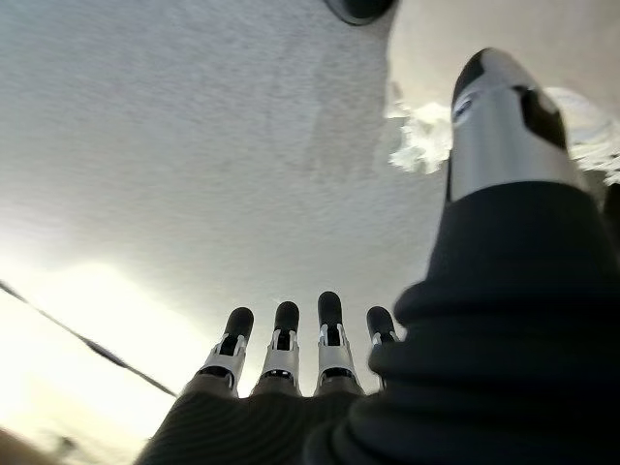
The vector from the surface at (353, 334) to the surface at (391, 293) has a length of 83 millimeters.
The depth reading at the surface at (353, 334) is 382 millimeters.
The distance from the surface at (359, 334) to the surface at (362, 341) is 12 millimeters.
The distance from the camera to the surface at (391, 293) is 339 millimeters.
